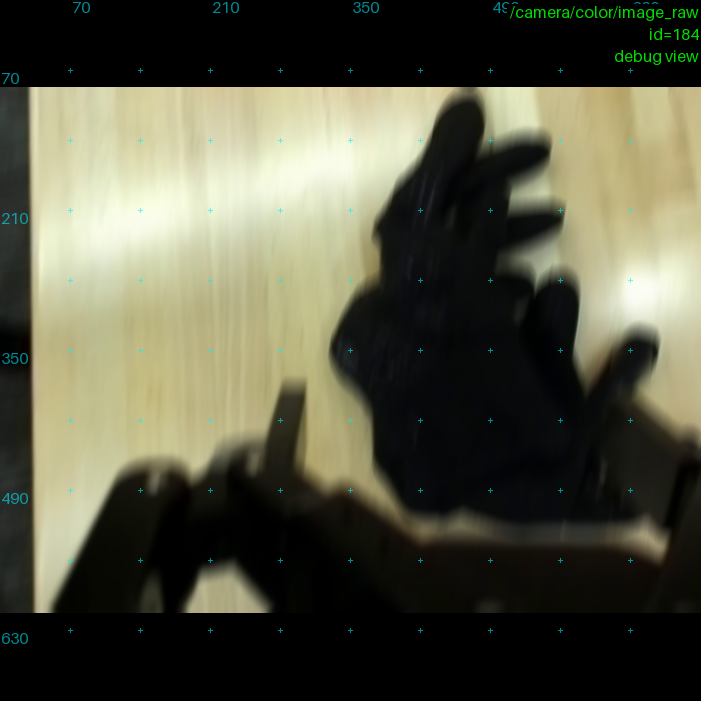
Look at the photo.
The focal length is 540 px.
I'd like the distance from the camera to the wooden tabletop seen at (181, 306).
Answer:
Its depth is about 291 millimetres.
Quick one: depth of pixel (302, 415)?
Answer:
The camera is 137 millimetres from pixel (302, 415).
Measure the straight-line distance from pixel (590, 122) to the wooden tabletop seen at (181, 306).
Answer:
Around 247 millimetres, point to point.
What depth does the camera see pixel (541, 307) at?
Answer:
About 269 millimetres from the camera.
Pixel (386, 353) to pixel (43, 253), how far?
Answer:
My estimate is 200 millimetres.
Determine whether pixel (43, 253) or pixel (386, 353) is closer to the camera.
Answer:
Pixel (386, 353) is nearer.
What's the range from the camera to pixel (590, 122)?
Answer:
Pixel (590, 122) sits about 296 millimetres away.
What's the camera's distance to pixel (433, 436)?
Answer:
Somewhere near 241 millimetres.
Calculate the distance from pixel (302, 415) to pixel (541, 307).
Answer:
~175 millimetres
